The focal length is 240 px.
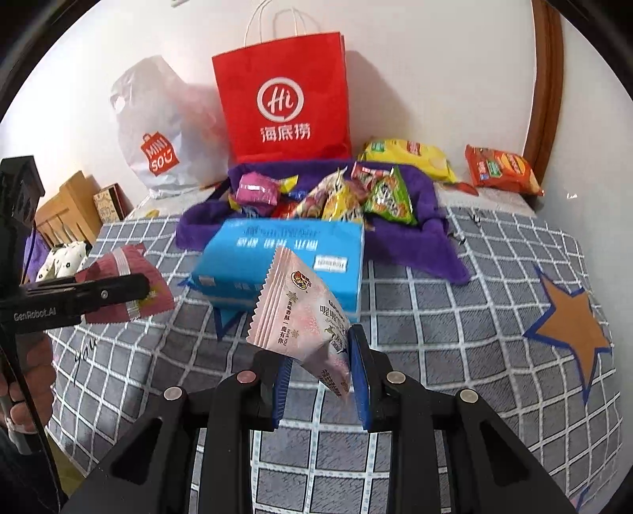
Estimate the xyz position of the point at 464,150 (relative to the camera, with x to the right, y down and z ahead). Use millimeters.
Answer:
(333, -276, 446)

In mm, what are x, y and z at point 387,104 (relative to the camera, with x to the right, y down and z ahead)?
(137, -344, 412)

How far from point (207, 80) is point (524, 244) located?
690 millimetres

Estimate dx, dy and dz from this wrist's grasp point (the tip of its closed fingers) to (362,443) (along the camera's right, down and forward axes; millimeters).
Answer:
(28, 90, 12)

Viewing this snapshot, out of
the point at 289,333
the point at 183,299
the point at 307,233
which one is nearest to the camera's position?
the point at 289,333

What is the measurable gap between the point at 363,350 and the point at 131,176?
34.70 inches

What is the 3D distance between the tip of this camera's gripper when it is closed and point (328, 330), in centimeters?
2.9

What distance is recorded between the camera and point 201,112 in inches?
14.67

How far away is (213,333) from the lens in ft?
0.73

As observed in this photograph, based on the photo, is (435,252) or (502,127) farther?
(502,127)

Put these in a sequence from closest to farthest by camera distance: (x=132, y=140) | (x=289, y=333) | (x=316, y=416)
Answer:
1. (x=289, y=333)
2. (x=316, y=416)
3. (x=132, y=140)

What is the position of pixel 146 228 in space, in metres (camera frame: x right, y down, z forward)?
(-0.320, -0.074, 0.360)

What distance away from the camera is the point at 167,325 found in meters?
0.23

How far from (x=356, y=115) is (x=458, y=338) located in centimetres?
46.4

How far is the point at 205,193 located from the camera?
0.44m

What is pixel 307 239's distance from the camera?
0.708ft

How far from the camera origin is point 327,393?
176 millimetres

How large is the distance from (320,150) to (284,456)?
0.44 meters

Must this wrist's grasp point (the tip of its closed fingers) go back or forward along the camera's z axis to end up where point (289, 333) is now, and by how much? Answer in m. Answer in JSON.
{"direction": "back", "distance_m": 0.039}

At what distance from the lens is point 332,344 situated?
10.0 cm

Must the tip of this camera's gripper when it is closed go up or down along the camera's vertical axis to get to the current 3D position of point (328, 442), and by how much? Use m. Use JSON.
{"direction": "down", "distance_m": 0.089}

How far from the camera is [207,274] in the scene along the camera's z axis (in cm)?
20.4

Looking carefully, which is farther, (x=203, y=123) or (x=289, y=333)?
(x=203, y=123)

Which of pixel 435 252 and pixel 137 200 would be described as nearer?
pixel 435 252

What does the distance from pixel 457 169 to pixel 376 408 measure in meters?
0.55

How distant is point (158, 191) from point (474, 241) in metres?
0.63

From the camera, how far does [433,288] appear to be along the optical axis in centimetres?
23.9
